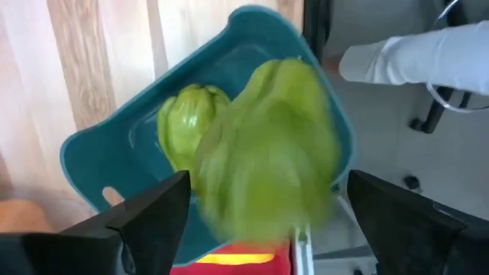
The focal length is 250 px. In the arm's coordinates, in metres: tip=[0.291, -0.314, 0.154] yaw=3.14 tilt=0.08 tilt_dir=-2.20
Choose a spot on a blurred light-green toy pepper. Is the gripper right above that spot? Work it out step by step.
Blurred light-green toy pepper: at (267, 153)
Spot straight below the gripper: (269, 183)
Offset right in the image ≈ -0.001 m
Offset up in the image ≈ 0.015 m
Image right, in the arm's axes = (cos(yaw), sin(yaw)) = (cos(3.14), sin(3.14)) = (-1.000, 0.002)
Image up, in the arm's axes = (-sin(yaw), cos(yaw)) = (-0.002, -1.000)
Move = offset right × image right + offset up × image up = -0.001 × (-1.000, 0.002) + 0.015 × (-0.002, -1.000) = (0.001, -0.015) m
Goal = tip + move = (0.291, -0.314) + (0.001, -0.015) = (0.292, -0.329) m
Length of the move = √(0.001² + (-0.015)²) = 0.015 m
Lined up (within 0.02 m)? 0.015 < 0.02, so yes
